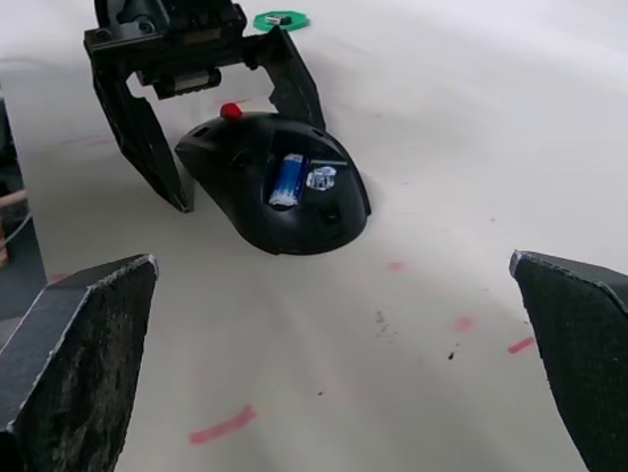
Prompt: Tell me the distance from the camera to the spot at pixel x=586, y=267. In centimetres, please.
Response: ~8.9 centimetres.

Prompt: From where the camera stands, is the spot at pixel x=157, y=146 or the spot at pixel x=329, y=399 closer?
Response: The spot at pixel x=329, y=399.

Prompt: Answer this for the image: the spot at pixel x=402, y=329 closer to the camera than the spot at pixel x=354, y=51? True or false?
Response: True.

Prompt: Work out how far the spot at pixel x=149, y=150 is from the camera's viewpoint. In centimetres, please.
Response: ~22.8 centimetres.

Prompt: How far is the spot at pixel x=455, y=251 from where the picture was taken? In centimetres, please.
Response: ~21.1 centimetres.

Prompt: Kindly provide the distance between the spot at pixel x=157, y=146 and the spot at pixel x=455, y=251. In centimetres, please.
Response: ~13.7 centimetres.

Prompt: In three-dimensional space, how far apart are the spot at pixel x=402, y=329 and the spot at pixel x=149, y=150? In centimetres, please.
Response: ~13.5 centimetres.

